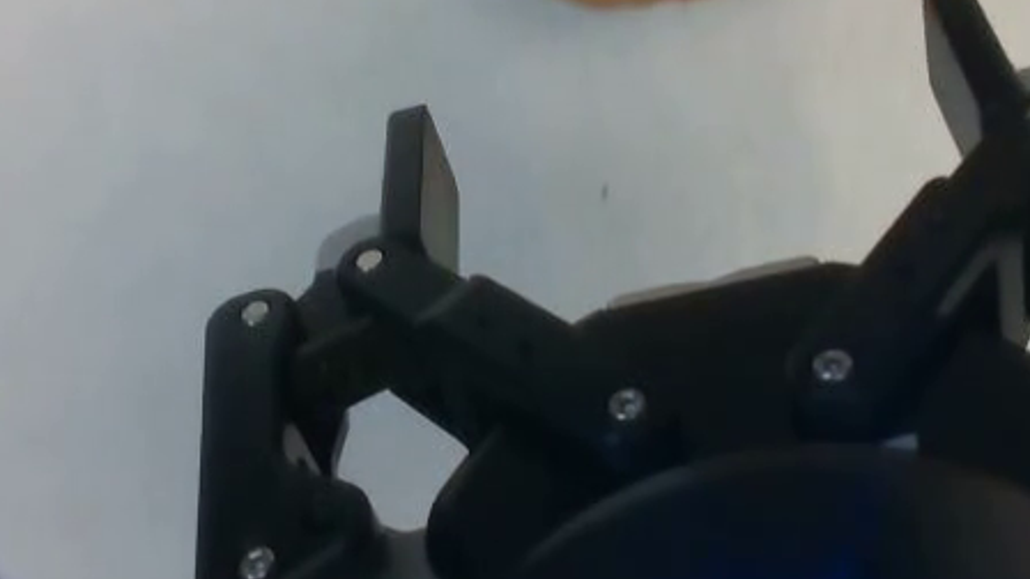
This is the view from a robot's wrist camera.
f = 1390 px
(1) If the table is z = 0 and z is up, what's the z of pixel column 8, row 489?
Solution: Its height is 0.0 centimetres.
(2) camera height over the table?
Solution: It's 38.4 centimetres up.
